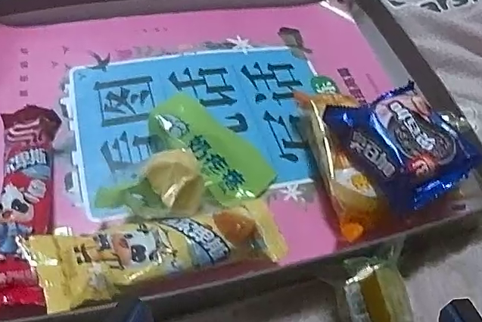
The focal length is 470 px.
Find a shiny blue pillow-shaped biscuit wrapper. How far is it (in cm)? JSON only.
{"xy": [408, 148], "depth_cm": 23.7}
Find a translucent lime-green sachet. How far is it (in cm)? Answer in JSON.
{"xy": [210, 148], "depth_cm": 25.3}
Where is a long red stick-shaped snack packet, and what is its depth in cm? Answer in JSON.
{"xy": [23, 193], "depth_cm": 19.2}
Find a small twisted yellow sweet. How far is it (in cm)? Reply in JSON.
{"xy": [172, 182], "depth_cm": 21.5}
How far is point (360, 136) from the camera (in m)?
0.25
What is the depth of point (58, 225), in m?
0.21
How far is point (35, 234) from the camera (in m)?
0.18
